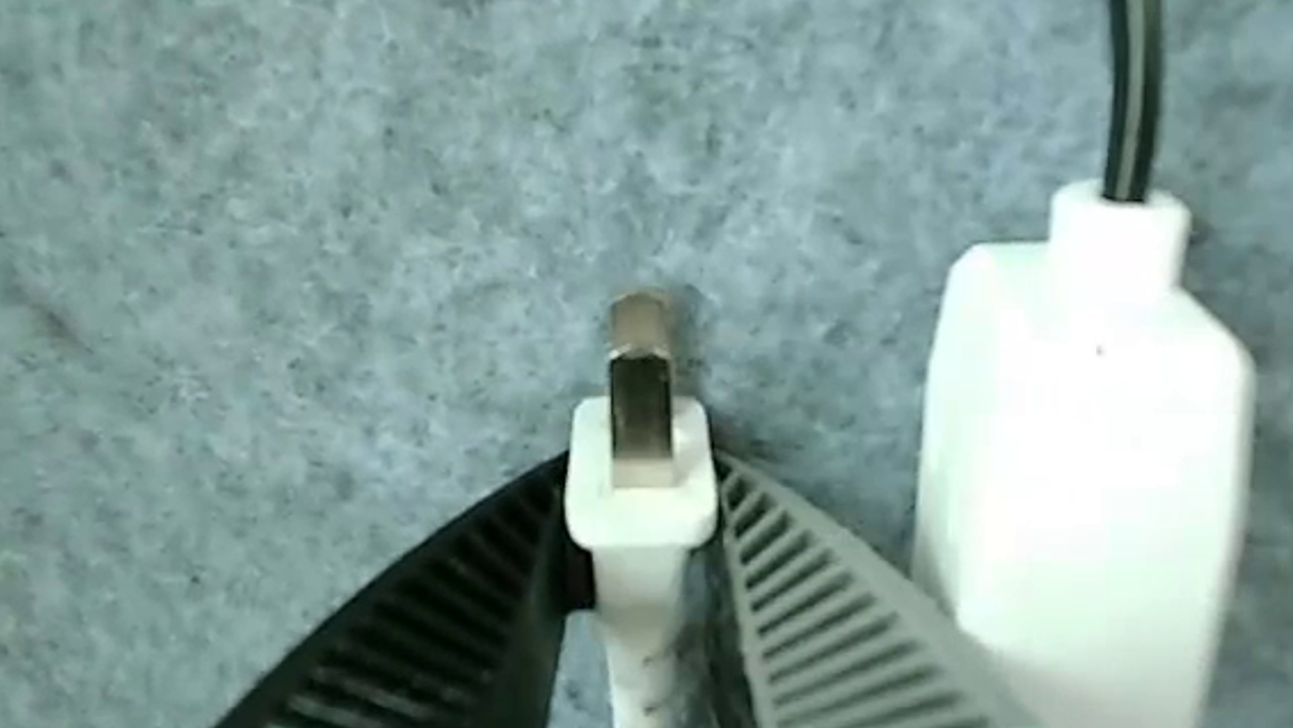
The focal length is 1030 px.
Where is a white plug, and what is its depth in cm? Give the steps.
Pixel: (644, 475)
Edge pixels: (566, 523), (715, 523)
Apparent span = 715 - 566 = 149 px
Actual span ≈ 1.5 cm
Distance = focal length * actual span / apparent span = 1030 * 1.5 / 149 = 10.4 cm
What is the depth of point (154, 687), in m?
0.15
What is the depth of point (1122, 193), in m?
0.08
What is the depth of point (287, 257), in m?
0.12
